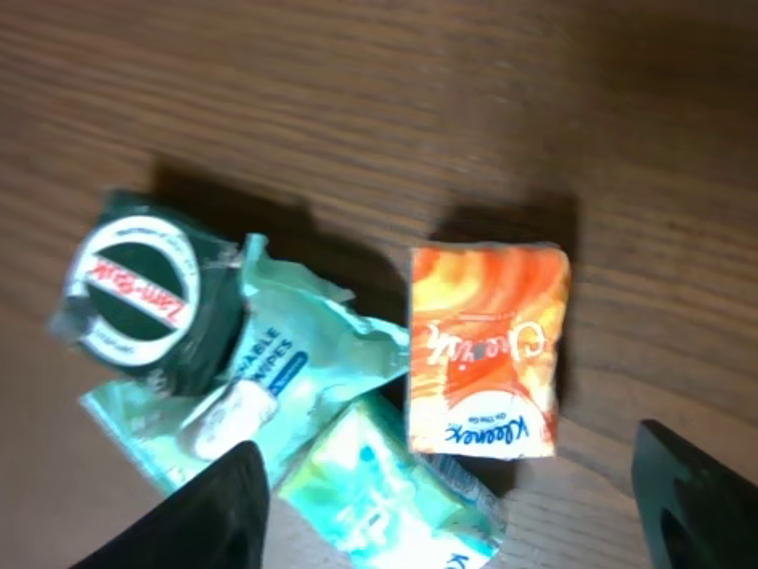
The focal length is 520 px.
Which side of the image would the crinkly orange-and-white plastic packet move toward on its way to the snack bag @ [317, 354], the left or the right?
Left
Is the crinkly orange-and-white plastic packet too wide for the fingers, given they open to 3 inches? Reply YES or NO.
NO
